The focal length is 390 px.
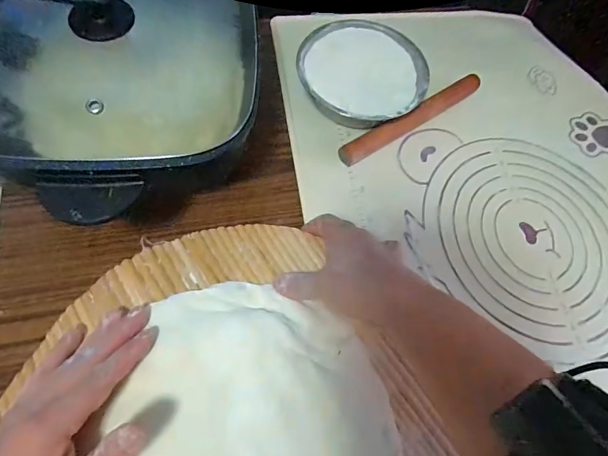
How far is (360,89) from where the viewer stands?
52.4cm

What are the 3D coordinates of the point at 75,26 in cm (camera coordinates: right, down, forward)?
(-21.6, -19.1, 37.3)

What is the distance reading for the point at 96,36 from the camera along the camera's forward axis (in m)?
0.377

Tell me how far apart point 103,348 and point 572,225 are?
0.535m

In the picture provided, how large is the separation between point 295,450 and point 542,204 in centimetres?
43.5

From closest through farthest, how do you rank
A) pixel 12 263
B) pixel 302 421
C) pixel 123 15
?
1. pixel 302 421
2. pixel 123 15
3. pixel 12 263

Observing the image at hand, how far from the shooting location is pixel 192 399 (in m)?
0.282

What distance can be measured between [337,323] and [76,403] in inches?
7.38

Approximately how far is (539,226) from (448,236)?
12.3 cm

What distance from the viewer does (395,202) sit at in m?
0.500

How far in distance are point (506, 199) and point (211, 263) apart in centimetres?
39.0

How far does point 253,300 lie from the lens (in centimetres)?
32.1

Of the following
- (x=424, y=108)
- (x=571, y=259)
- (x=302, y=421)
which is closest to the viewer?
(x=302, y=421)

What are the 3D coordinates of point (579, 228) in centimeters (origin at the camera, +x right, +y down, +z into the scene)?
(34.8, 0.0, 49.8)

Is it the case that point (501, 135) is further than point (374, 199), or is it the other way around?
point (501, 135)

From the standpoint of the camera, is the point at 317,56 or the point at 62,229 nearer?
the point at 62,229

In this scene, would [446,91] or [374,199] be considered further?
[446,91]

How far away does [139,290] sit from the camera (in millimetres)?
327

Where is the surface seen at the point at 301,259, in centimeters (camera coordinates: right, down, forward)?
(-0.2, 2.8, 34.9)

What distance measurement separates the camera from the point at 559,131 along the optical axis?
561mm

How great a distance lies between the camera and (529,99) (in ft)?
1.889

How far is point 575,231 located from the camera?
1.623ft

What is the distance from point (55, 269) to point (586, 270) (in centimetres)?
62.1
